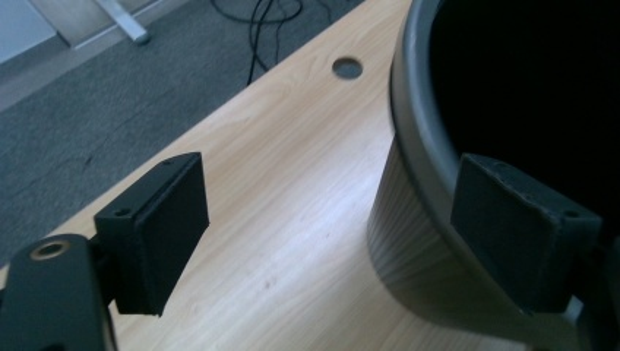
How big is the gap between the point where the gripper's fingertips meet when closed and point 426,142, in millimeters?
46

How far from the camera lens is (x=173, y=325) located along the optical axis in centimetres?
35.1

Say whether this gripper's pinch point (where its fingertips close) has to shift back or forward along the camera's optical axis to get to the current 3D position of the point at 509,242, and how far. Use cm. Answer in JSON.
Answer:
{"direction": "back", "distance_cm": 3.4}

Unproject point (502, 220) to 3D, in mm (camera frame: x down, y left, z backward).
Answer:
(11, -49, -80)

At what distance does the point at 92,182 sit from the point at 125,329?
3.159 ft

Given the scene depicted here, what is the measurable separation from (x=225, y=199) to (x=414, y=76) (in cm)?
32.1

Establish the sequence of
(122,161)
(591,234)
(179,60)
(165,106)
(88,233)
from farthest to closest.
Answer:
1. (179,60)
2. (165,106)
3. (122,161)
4. (88,233)
5. (591,234)

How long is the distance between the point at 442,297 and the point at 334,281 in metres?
0.16

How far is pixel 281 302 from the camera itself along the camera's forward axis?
360 millimetres

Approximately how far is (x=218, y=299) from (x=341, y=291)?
141 mm

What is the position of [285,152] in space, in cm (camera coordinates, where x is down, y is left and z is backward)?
(-3.2, 3.3, -44.2)

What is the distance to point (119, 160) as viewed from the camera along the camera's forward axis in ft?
3.78

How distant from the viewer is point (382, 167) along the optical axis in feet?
1.41

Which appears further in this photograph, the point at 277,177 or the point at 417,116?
the point at 277,177

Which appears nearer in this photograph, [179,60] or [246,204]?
[246,204]

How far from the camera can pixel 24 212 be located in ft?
3.51

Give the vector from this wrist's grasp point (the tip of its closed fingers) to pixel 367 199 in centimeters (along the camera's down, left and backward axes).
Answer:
(2.9, -6.5, -29.8)

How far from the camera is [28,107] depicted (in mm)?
1259

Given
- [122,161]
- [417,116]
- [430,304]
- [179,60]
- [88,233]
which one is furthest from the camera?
[179,60]

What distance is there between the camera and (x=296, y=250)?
38.4 centimetres

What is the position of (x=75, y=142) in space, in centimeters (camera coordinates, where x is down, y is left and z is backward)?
(-12.4, 88.4, -118.6)

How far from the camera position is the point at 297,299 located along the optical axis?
0.36 metres

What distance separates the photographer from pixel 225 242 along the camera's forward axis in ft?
1.28

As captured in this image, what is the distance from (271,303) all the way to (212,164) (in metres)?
0.20

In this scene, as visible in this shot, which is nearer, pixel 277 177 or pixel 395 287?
pixel 395 287

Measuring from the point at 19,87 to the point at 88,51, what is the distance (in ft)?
0.98

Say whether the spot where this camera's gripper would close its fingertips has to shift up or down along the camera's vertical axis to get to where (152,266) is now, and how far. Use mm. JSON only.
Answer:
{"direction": "down", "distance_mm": 19}
